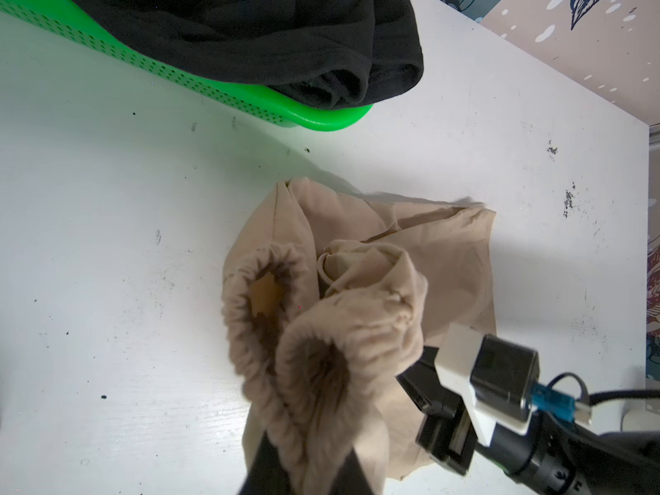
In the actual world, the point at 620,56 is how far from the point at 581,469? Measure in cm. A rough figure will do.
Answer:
64 cm
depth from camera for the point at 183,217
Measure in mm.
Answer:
256 mm
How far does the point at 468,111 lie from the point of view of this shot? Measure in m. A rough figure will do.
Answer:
0.43 m
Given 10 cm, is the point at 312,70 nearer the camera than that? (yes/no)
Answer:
no
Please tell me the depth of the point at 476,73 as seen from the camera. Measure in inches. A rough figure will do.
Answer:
17 in
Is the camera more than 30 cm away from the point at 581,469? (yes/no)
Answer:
no
